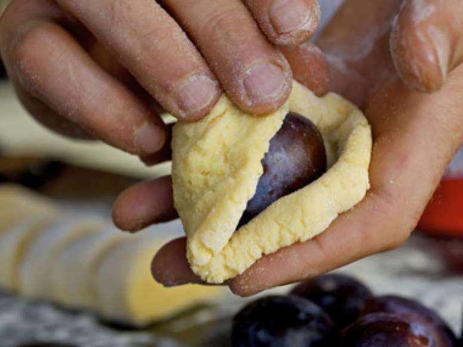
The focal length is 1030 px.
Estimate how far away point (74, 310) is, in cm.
43.8
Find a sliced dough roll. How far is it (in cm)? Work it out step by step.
Pixel: (140, 285)
Edges: (97, 271), (209, 302)
Size in pixels = √((209 - 97)² + (302 - 271)²) = 116 px
True size ≈ 4.9 cm
Depth = focal length · true size / size in pixels = 1030 · 4.9 / 116 = 43.5 cm
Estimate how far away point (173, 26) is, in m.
0.293
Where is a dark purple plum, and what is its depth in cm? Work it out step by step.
Pixel: (288, 164)
Edges: (243, 223), (313, 123)
Size in pixels = √((313 - 243)² + (223 - 123)²) = 122 px
True size ≈ 3.6 cm
Depth = focal length · true size / size in pixels = 1030 · 3.6 / 122 = 30.4 cm
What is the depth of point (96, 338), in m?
0.403
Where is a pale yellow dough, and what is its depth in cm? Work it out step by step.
Pixel: (238, 172)
Edges: (183, 222), (367, 123)
Size in pixels = √((367 - 183)² + (222 - 123)²) = 209 px
True size ≈ 6.1 cm
Depth = focal length · true size / size in pixels = 1030 · 6.1 / 209 = 30.1 cm
